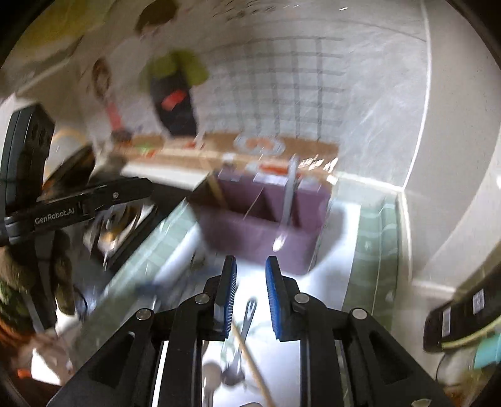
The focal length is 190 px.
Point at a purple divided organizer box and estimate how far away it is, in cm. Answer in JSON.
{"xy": [247, 231], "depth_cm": 23.3}
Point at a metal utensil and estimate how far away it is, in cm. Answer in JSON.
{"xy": [234, 375], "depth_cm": 18.1}
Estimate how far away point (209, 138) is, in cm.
44.2
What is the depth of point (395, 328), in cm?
17.0
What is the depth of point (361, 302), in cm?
22.3
